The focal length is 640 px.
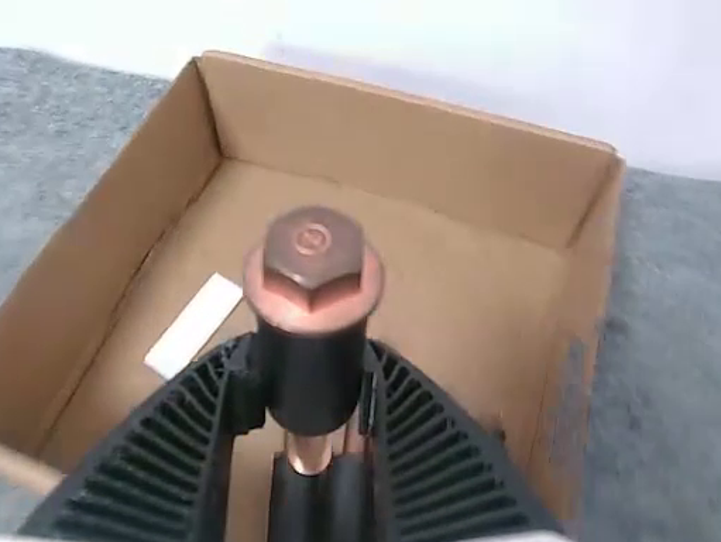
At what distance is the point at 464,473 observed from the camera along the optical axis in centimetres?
9.5

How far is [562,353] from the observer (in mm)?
263

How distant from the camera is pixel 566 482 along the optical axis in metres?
0.20

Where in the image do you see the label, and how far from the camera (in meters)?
(195, 322), 0.280 meters

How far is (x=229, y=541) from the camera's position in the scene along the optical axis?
9.49 inches

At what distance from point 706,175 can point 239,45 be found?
0.831ft

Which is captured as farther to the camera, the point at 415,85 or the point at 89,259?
the point at 415,85

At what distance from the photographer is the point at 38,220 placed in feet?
1.02

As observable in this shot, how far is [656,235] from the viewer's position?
0.32 meters

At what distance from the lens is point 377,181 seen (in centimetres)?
31.5

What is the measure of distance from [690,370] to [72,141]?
12.69 inches

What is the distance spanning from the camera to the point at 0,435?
226 mm

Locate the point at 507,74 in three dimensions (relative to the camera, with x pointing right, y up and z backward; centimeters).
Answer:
(7.2, 9.6, -31.4)

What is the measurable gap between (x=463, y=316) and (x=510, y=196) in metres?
0.06

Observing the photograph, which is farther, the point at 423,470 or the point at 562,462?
the point at 562,462

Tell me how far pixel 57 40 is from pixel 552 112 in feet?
0.93

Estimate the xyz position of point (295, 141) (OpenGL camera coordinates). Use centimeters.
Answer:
(-3.2, 6.3, -31.1)

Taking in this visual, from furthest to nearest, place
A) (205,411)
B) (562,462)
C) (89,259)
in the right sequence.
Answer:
1. (89,259)
2. (562,462)
3. (205,411)
